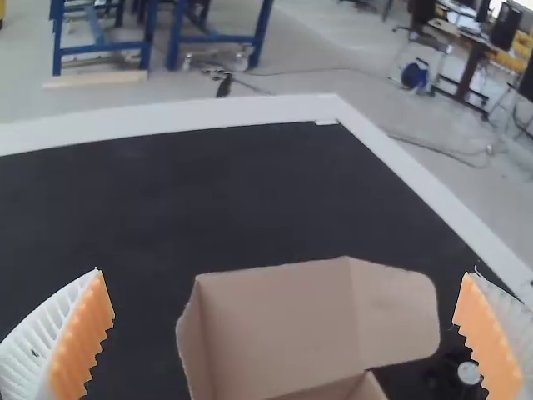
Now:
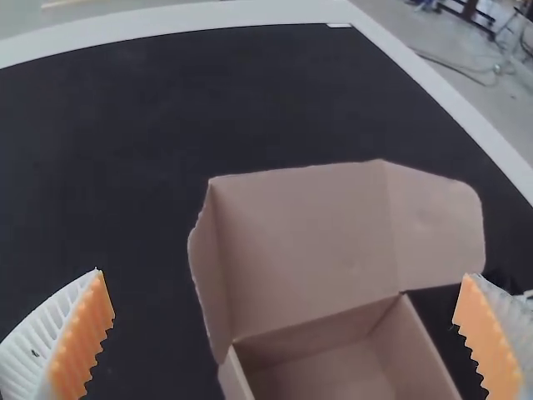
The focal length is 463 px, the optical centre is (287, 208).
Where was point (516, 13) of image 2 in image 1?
[509, 89]
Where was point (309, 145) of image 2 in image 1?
[293, 242]
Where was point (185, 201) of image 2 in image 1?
[180, 292]
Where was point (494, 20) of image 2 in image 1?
[487, 98]
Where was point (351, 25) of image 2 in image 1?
[338, 121]
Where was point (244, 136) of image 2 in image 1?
[234, 234]
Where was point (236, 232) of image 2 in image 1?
[221, 320]
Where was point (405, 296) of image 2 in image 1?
[369, 372]
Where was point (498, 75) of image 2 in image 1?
[490, 155]
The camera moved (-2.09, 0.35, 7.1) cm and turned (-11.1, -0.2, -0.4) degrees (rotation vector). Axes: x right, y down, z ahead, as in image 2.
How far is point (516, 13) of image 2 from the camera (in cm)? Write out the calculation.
Match in image 1: (509, 89)
Lens distortion: too large to triangulate
Depth ≈ 366.8 cm
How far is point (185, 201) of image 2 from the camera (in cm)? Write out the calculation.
Match in image 1: (180, 292)
Lens distortion: small
With the camera's turn undone = (180, 292) rotated by (11.1, 0.2, 0.4) degrees = (183, 201)
Shift in x = 183 - 185 = -2 px, too small to triangulate
Depth ≈ 55.3 cm
